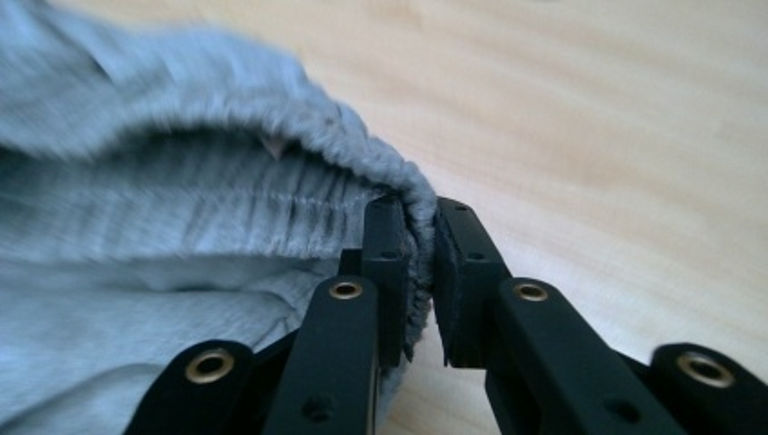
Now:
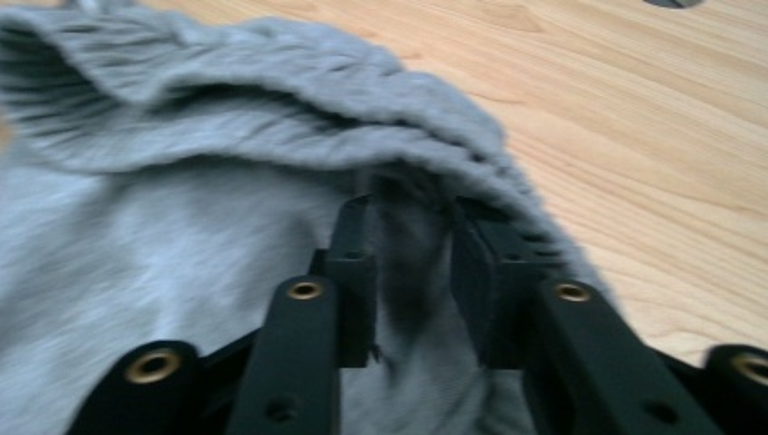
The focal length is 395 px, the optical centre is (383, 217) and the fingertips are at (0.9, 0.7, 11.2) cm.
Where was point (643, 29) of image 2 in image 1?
[514, 19]
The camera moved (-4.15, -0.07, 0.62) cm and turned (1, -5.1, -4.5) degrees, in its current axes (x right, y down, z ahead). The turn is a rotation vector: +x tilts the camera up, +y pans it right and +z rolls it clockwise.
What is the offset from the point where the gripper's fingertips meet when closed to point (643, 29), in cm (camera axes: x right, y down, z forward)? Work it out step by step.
Same point in image 1: (514, 19)
Lens distortion: small
Corrected for the turn = (514, 19) rotated by (-1, 5.1, 4.5) degrees = (569, 33)
Shift in x = 569 - 643 = -74 px
Pixels from centre = 569 - 383 = 186 px
Depth = (focal length · move right - pixels from centre · move ahead) / shift = (395 · (-4.15) - 186 · 0.62) / (-74) = (-1639.25 - 115.32) / (-74) = -1754.57 / (-74) = 23.7 cm
Right of the camera ≈ 15.8 cm
Down from the camera ≈ -11.4 cm
Offset = (right, down, depth) - fingertips = (15.8, -11.4, 23.7) - (0.9, 0.7, 11.2) = (14.9, -12.1, 12.5) cm
Between the fingers? no
